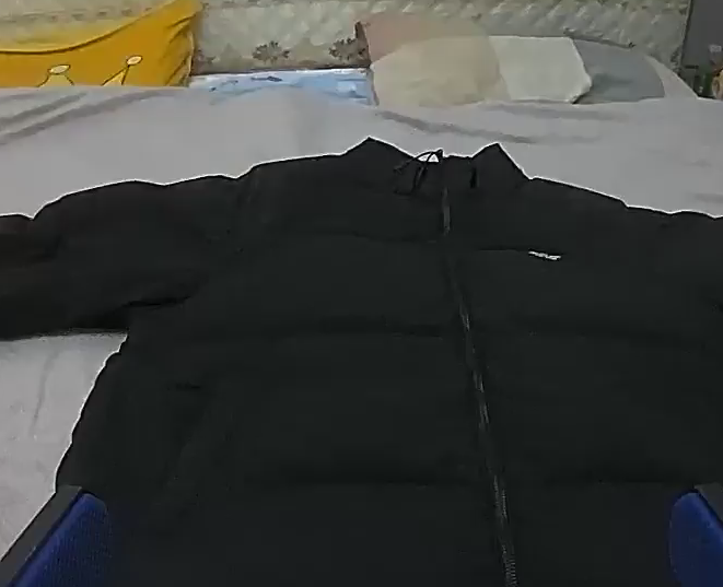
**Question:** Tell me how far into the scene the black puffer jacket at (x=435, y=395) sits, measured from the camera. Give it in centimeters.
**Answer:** 52.8

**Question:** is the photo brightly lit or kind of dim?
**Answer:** kind of dim

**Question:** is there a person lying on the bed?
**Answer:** no

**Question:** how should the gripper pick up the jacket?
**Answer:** gently pinch the fabric, avoiding the zipper

